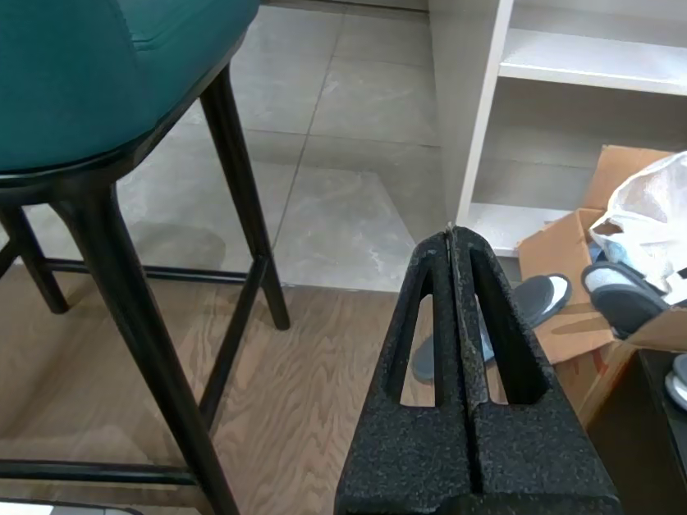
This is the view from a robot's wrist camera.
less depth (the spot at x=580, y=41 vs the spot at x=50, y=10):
the spot at x=50, y=10
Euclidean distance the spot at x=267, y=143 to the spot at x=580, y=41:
84.2 centimetres
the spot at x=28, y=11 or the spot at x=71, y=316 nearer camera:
the spot at x=28, y=11
